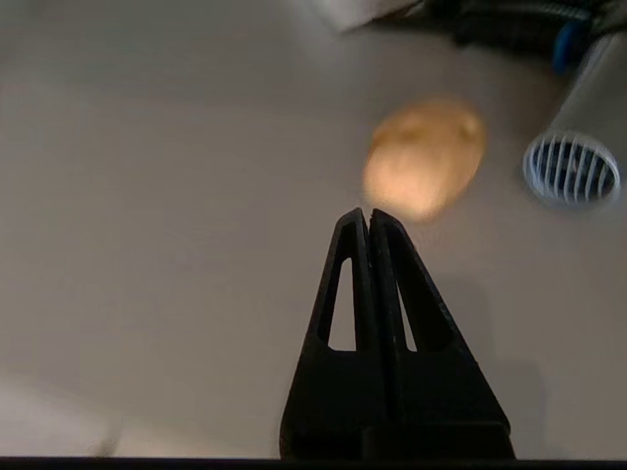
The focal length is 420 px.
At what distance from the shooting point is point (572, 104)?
21.8 centimetres

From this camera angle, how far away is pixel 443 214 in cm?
24.4

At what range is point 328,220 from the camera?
0.25 meters

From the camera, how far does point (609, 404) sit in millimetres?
171

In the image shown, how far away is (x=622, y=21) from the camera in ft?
0.77

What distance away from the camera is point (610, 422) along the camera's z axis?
0.546ft

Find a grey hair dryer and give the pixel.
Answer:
[617,123]

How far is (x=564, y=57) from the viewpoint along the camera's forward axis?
0.30 meters

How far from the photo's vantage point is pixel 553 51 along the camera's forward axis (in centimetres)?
30.1
